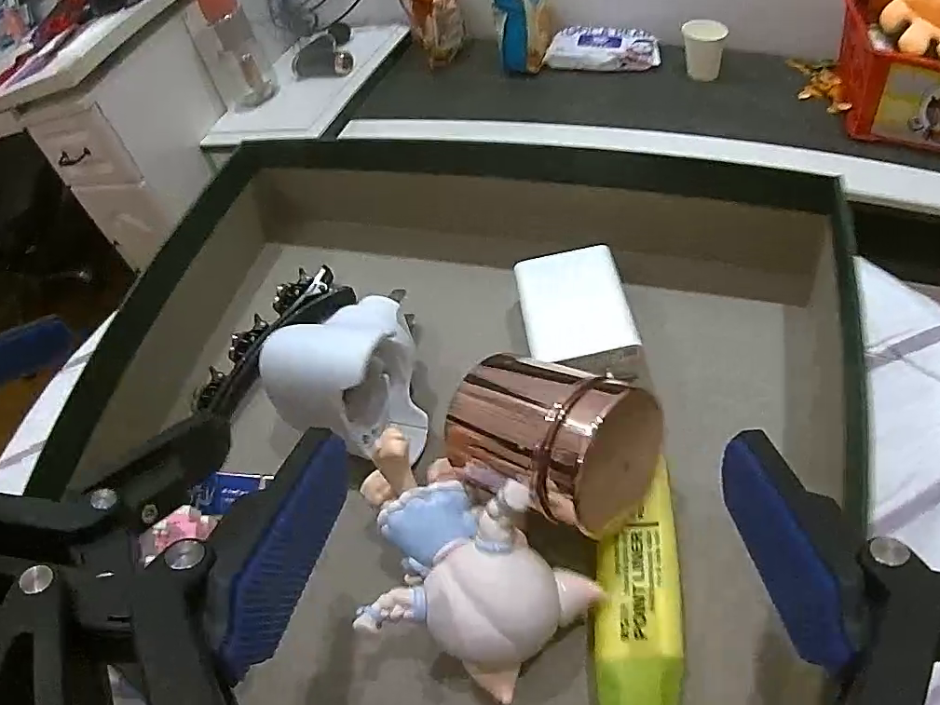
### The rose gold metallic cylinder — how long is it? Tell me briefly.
The overall length of the rose gold metallic cylinder works out to 6.5 cm.

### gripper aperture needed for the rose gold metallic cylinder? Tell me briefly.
Width-wise, the rose gold metallic cylinder comes in at 3.6 cm.

